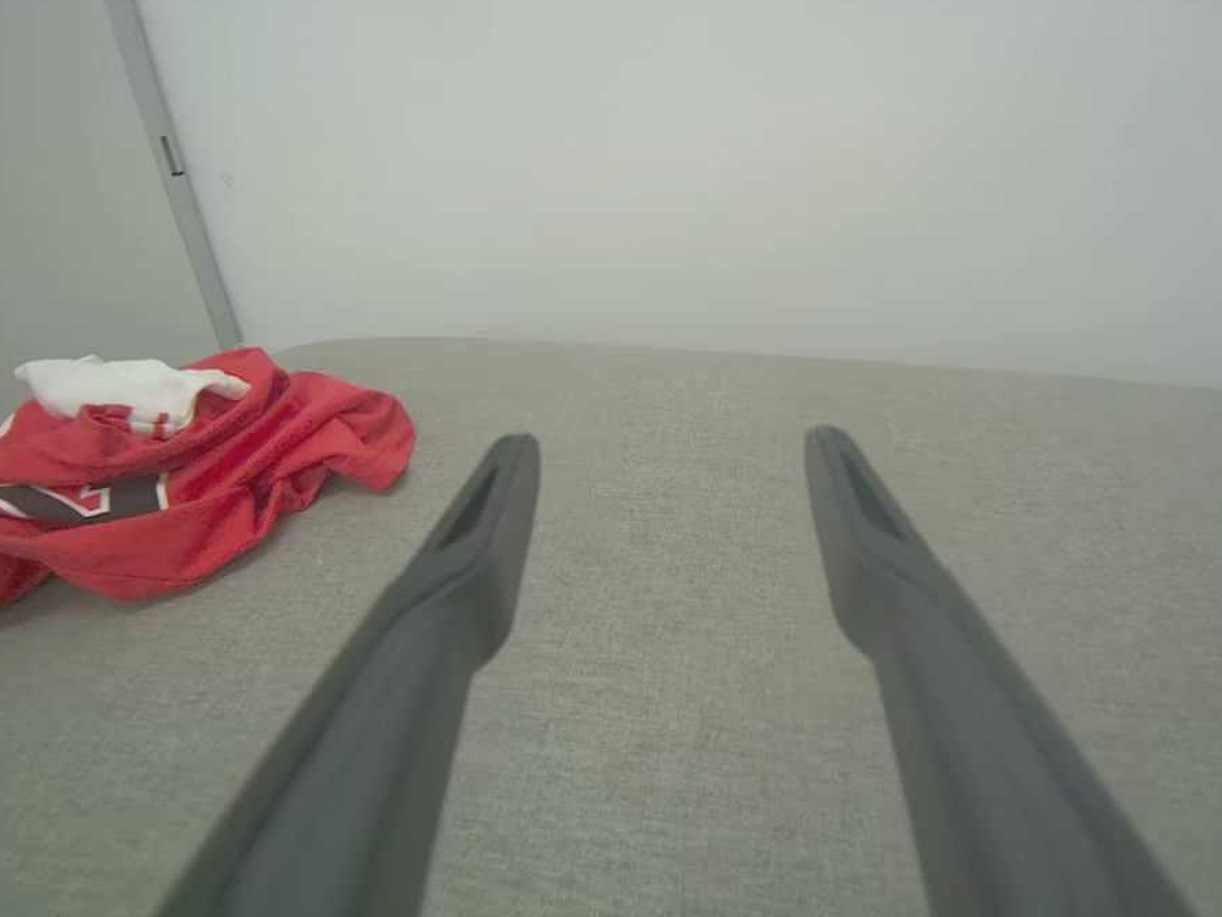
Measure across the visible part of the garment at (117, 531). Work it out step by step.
Physical size: about 7.7 cm
Opposite edges: (86, 407), (134, 599)
Size in the image = sqrt((134 - 86)^2 + (599 - 407)^2) = 198 px
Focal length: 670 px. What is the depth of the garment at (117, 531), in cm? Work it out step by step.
Distance from the camera = focal length * physical size / size in the image = 670 * 7.7 / 198 = 26.1 cm
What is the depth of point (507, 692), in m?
0.229
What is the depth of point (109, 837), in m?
0.185
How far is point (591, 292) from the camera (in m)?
0.662
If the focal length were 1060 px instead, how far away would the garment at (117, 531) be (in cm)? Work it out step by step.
Distance from the camera = focal length * physical size / size in the image = 1060 * 7.7 / 198 = 41.2 cm
